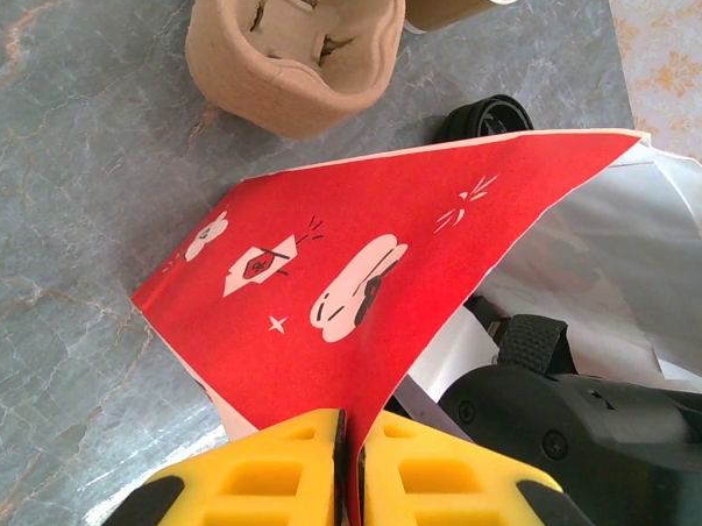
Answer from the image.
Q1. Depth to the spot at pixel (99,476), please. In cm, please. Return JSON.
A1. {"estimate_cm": 28.2}

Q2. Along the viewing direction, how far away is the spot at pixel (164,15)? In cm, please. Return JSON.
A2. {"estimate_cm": 29.6}

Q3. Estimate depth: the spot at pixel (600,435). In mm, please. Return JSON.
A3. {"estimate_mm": 99}

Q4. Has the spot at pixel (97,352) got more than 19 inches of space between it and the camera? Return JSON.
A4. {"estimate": false}

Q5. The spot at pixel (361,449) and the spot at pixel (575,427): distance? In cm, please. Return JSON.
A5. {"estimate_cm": 5.7}

